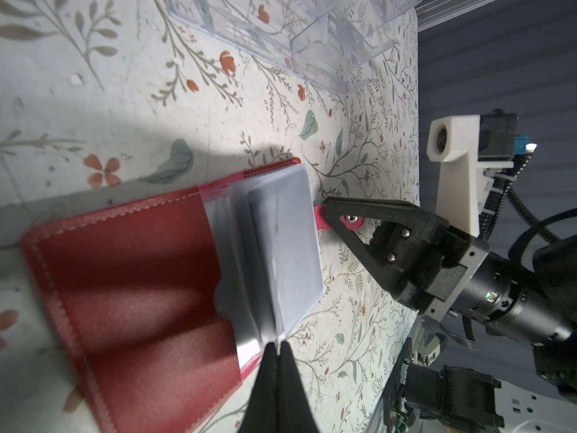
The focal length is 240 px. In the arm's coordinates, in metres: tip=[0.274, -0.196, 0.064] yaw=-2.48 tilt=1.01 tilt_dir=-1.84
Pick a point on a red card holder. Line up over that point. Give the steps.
Red card holder: at (125, 269)
Where the gripper would land: (218, 331)
Offset right in the image ≈ -0.040 m
Offset up in the image ≈ 0.031 m
Image right, in the arm's axes = (cos(yaw), sin(yaw)) = (cos(-2.48), sin(-2.48)) = (-0.789, -0.614)
Image up, in the arm's axes = (-sin(yaw), cos(yaw)) = (0.614, -0.789)
Move = offset right * image right + offset up * image up = -0.040 * (-0.789, -0.614) + 0.031 * (0.614, -0.789) = (0.051, 0.000) m
Target = tip + move = (0.274, -0.196) + (0.051, 0.000) = (0.325, -0.196) m
Length of the move = sqrt(0.051^2 + 0.000^2) = 0.051 m
Lined up before the move (within 0.02 m)? 0.051 >= 0.02, so no
